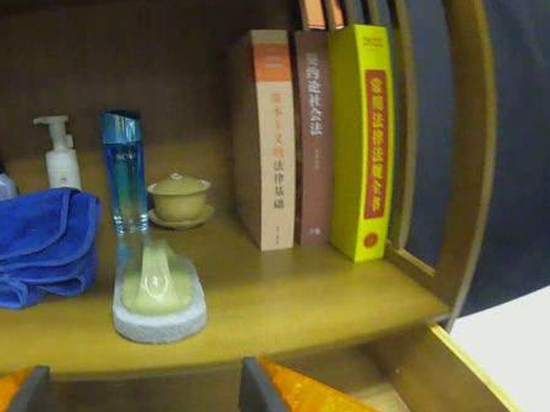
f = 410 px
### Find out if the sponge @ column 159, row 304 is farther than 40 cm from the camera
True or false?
False

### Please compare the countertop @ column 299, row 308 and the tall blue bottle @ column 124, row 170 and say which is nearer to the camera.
The countertop

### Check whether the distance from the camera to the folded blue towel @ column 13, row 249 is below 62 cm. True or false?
True

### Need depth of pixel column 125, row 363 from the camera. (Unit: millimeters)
259 mm

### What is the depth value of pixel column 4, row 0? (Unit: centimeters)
35.3 cm

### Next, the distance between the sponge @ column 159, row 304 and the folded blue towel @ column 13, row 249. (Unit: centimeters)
16.8 cm

